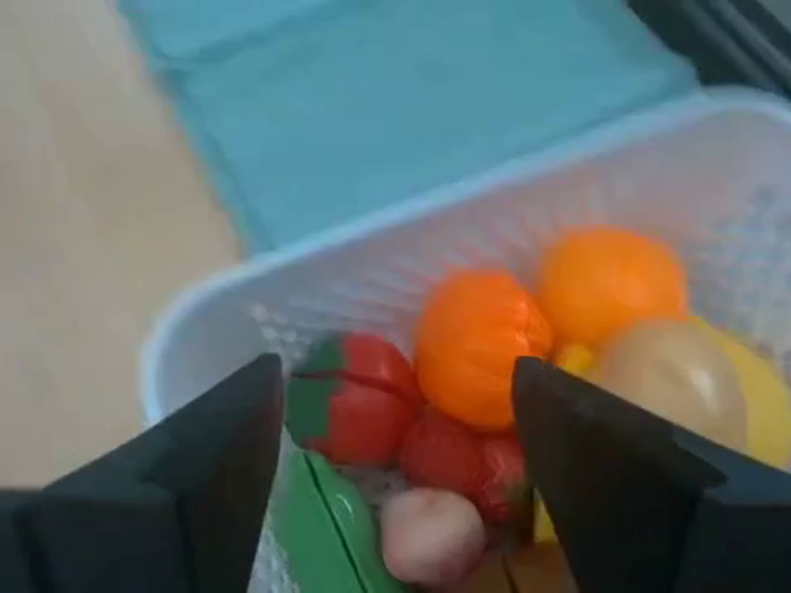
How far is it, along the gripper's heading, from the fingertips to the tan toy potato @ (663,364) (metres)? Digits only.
0.031
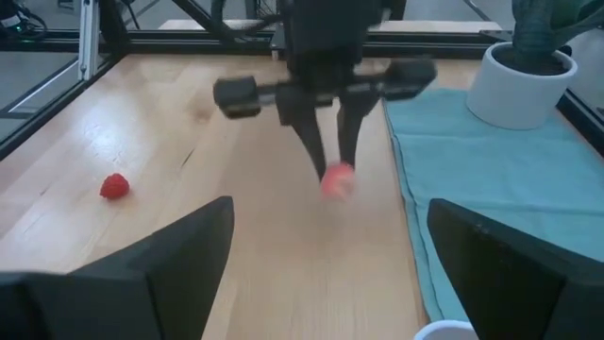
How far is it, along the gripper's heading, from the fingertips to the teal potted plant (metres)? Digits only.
0.281
